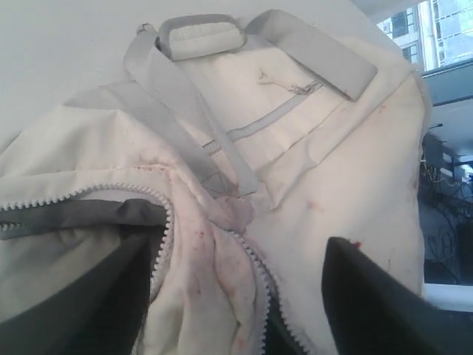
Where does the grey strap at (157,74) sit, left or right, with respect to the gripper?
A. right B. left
B. left
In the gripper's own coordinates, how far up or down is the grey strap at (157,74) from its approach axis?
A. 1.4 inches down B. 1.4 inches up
B. 1.4 inches up
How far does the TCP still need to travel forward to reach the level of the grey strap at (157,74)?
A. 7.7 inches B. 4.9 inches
A. 7.7 inches
